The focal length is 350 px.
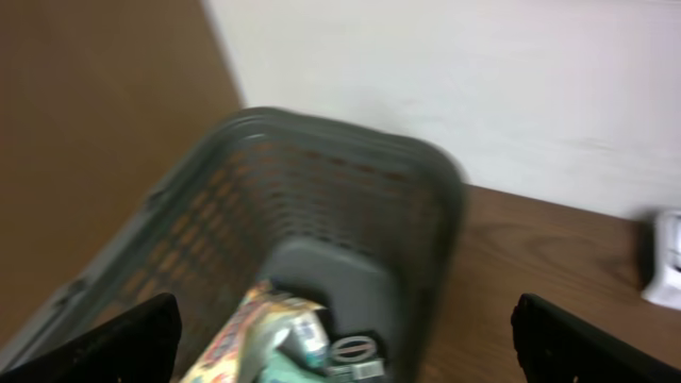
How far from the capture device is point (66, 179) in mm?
448

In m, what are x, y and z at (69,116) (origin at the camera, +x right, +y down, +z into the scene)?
(-0.347, -0.096, 0.433)

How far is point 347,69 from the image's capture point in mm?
574

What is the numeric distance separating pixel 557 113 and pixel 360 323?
41.8 centimetres

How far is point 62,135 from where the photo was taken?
431mm

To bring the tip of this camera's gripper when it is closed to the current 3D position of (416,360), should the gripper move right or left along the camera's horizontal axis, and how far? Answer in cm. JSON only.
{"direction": "right", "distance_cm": 5.4}

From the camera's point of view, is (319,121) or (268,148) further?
(268,148)

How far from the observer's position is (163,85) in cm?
54.5

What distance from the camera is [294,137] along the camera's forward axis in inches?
16.34

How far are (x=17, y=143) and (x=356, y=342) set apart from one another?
471 millimetres

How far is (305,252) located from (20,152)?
388 millimetres

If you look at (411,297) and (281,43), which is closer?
(411,297)

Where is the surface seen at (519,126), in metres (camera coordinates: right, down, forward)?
(0.274, -0.103, 0.536)

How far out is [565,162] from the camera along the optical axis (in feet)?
1.823

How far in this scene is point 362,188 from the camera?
0.430 metres

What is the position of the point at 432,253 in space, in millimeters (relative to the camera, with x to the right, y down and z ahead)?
(94, 65, 366)

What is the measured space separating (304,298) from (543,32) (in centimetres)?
48.5

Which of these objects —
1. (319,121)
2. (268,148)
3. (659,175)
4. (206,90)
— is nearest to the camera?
(319,121)

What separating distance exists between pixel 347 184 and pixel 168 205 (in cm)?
20.4

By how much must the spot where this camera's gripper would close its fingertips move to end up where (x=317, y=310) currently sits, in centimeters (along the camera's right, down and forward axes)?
(-3.3, 12.1, 35.9)

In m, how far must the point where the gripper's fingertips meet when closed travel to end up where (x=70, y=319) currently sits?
0.311

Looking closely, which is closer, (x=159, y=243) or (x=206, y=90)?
(x=159, y=243)

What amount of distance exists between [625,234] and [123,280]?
2.403ft

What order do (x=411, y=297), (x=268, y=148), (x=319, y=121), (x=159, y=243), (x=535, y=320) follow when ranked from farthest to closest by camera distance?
(x=411, y=297) → (x=268, y=148) → (x=319, y=121) → (x=159, y=243) → (x=535, y=320)

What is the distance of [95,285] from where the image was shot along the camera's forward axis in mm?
304

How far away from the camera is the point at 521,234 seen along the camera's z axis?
1.955 ft

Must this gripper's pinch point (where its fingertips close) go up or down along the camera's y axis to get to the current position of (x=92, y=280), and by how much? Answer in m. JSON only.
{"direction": "down", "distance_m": 0.044}
